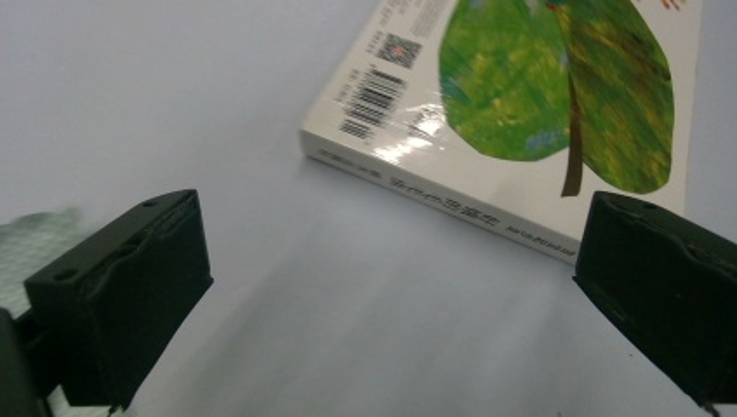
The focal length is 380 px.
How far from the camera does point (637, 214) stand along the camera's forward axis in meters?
0.071

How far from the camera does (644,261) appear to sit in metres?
0.069

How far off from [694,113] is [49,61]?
275mm

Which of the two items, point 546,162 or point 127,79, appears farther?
point 127,79

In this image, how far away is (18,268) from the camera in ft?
0.414

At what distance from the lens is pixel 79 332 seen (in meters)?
0.054

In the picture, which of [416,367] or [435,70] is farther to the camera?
[435,70]

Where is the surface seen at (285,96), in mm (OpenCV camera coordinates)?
(-34, -47, 156)

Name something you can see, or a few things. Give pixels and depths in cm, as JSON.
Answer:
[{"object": "book", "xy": [522, 113], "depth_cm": 13.8}]

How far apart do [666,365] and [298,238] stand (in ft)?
0.341

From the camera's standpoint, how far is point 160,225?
0.069 meters

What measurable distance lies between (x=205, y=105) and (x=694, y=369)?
166 mm

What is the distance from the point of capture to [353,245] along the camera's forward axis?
5.23 inches

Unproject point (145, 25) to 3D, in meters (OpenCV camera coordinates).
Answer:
(-0.101, -0.083, 0.169)

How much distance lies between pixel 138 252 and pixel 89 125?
0.120 meters

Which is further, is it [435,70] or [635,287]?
[435,70]

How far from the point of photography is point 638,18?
16.2 centimetres

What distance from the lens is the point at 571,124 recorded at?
5.41 inches
